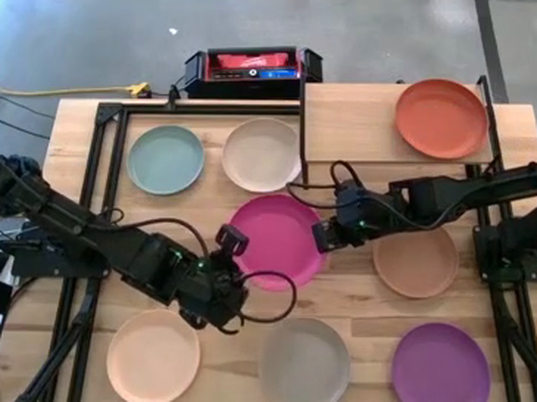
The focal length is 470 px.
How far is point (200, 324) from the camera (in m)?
0.787
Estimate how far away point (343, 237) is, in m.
0.838
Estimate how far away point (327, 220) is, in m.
0.812
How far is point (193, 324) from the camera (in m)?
0.785
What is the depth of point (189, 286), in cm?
64.8
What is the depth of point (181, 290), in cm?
65.9
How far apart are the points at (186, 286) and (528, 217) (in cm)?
62.4
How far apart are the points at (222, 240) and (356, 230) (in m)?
0.233
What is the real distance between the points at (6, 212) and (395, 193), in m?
0.573
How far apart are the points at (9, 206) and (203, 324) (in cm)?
35.0
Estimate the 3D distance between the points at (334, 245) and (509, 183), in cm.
29.1
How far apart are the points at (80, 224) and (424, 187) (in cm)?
50.1
